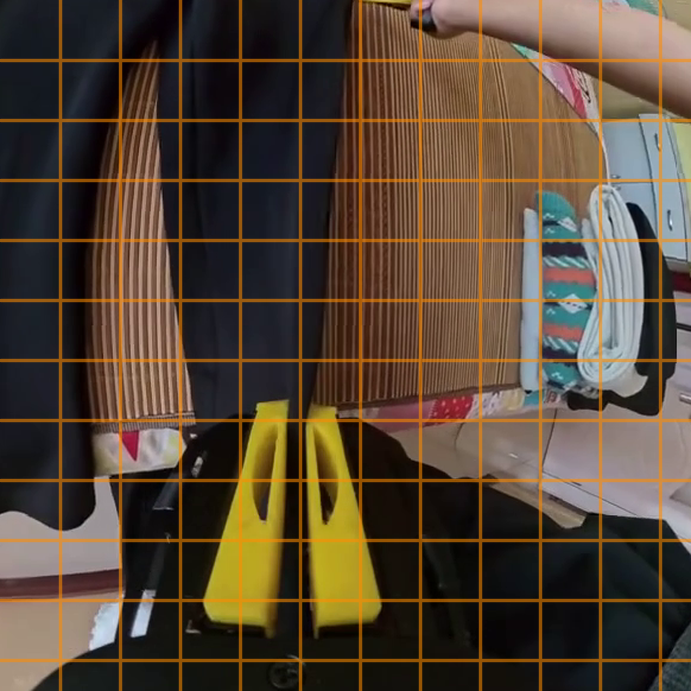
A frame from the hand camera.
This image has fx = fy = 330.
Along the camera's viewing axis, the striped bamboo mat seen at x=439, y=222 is 463 millimeters out.
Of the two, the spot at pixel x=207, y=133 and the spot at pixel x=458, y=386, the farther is the spot at pixel x=458, y=386.
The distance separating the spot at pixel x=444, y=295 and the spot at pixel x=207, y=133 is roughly 360 millimeters.
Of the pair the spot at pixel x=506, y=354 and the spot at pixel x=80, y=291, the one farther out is the spot at pixel x=506, y=354.
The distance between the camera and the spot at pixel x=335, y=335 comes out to 377 millimeters.
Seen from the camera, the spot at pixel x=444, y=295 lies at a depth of 477 millimeters.
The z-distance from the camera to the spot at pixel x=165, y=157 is 255 millimeters.
